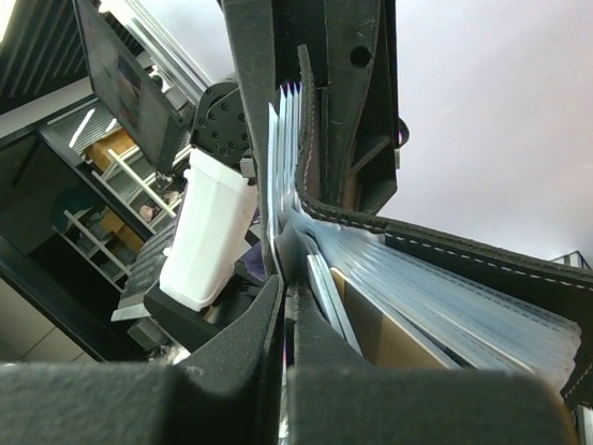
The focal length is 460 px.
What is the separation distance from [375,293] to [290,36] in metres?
0.12

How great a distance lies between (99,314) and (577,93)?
4.41 meters

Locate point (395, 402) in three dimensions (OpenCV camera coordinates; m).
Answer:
(0.007, 0.013, 0.032)

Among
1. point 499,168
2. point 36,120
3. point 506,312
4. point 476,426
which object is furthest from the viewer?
point 36,120

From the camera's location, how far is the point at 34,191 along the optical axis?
14.258 feet

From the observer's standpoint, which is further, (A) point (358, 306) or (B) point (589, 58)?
(B) point (589, 58)

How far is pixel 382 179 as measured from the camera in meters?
0.21

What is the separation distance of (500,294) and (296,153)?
0.07 metres

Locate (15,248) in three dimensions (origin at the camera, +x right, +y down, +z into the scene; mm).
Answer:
(-2355, 217, 3901)

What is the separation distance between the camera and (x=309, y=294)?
122mm

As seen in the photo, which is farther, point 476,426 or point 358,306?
point 358,306

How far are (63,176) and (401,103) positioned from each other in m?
4.59

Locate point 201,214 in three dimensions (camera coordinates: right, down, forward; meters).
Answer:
(-0.078, -0.006, 0.383)

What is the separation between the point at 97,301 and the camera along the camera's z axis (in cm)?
430.2

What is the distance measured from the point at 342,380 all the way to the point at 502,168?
0.64 m

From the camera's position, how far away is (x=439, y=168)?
64.6cm

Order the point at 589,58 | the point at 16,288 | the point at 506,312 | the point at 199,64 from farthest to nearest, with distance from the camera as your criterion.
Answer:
the point at 16,288
the point at 199,64
the point at 589,58
the point at 506,312

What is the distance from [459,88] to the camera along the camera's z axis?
1.880 ft

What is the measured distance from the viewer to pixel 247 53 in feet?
0.59

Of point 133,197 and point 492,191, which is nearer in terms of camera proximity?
point 492,191

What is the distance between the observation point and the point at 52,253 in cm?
424.4

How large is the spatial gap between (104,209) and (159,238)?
4083mm

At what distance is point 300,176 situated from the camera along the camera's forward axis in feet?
0.44
